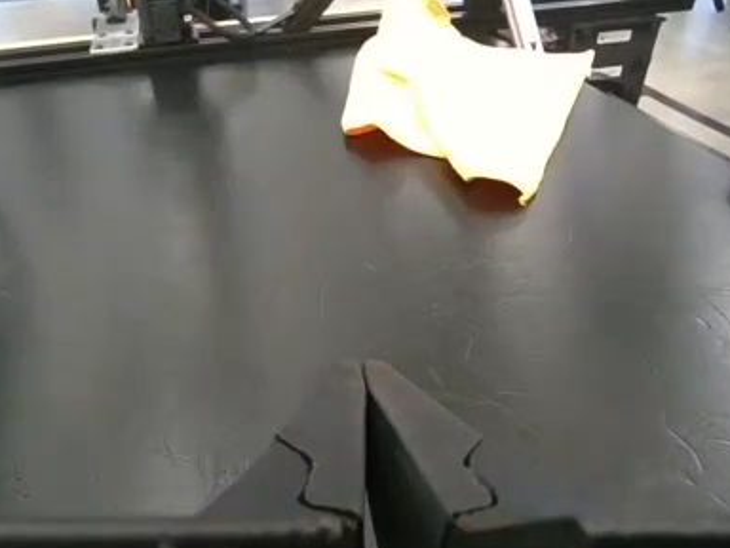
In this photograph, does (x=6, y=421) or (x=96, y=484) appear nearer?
(x=96, y=484)

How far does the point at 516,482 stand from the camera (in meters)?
0.065

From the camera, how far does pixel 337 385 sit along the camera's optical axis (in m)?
0.094

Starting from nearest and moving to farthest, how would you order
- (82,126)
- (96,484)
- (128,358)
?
(96,484), (128,358), (82,126)

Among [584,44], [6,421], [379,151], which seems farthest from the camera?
[584,44]

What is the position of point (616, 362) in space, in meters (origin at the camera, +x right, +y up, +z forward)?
(0.111, -0.039, 0.283)

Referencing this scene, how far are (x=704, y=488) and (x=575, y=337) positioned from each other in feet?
0.277

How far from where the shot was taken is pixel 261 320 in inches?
11.98

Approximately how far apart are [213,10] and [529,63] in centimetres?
38.3

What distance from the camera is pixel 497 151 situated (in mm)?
433

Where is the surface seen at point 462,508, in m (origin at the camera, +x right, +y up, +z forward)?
(0.009, -0.023, 0.060)

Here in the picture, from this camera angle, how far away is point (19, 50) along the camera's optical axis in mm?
669

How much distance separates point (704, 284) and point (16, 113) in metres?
0.554

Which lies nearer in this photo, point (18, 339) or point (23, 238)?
point (18, 339)

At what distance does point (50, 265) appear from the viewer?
1.124 ft

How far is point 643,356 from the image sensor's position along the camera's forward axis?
0.939 feet

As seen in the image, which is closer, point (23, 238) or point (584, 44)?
point (23, 238)

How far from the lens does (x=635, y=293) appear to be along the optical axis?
324mm

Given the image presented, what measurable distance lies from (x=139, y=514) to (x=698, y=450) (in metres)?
0.212

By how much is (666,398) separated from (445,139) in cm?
23.9

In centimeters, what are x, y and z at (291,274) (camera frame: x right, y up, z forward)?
(-4.1, -0.1, 33.7)

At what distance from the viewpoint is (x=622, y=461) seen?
240 millimetres

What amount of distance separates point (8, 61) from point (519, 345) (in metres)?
0.639
